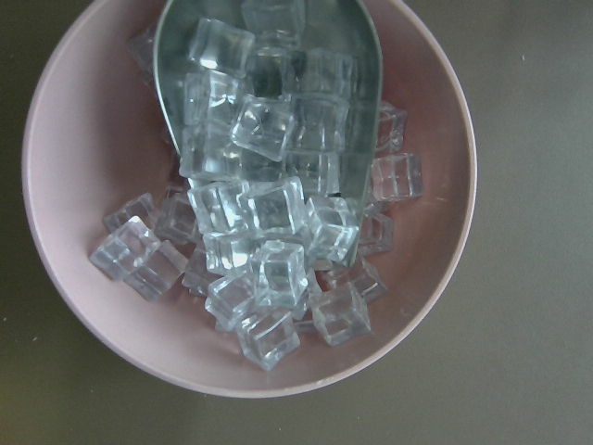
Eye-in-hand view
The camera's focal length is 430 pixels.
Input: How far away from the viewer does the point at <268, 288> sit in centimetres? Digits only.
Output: 20.3
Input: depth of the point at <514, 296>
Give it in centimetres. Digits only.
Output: 29.5
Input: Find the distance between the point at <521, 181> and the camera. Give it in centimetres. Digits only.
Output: 28.8
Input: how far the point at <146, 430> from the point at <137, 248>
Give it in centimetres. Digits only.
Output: 15.5
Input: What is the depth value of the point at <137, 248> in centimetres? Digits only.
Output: 22.0
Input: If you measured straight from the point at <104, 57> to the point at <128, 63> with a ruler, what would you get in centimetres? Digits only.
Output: 1.6
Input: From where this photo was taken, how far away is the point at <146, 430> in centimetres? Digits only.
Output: 29.8
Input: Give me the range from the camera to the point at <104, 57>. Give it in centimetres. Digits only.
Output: 20.4
